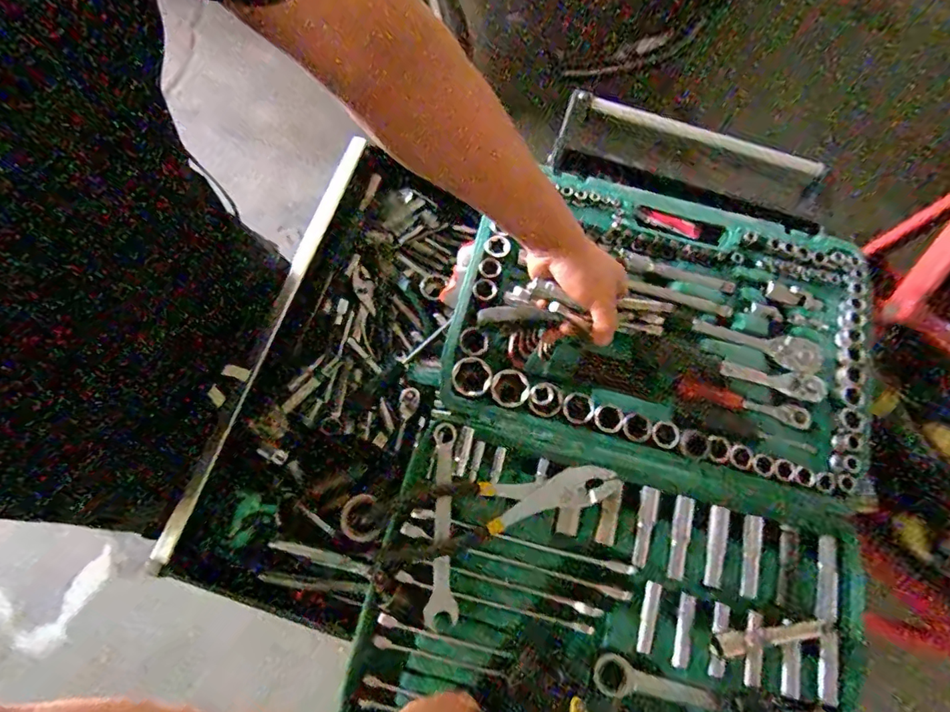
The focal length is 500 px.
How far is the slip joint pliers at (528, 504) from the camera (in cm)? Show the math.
Edge pixels: (374, 559), (617, 475)
Actual size across the line of sight ≈ 25.1 cm
Size in the image = sqrt((617 - 374)^2 + (559 - 475)^2) = 257 px
Depth = focal length * actual size / size in the image = 500 * 25.1 / 257 = 48.8 cm
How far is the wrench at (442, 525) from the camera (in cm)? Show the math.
Edge pixels: (441, 422), (440, 613)
Actual size across the line of sight ≈ 18.5 cm
Size in the image = sqrt((441 - 440)^2 + (613 - 422)^2) = 191 px
Depth = focal length * actual size / size in the image = 500 * 18.5 / 191 = 48.4 cm
